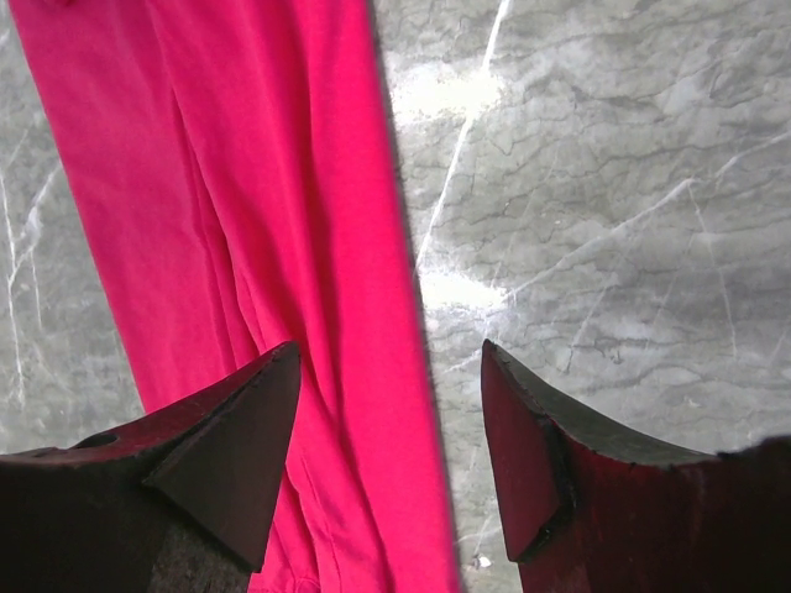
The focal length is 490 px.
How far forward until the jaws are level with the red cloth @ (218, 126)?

About 0.121 m.

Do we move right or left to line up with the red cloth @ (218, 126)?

Left.

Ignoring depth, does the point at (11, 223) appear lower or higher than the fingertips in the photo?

Higher.

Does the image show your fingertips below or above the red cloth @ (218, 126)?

Below.

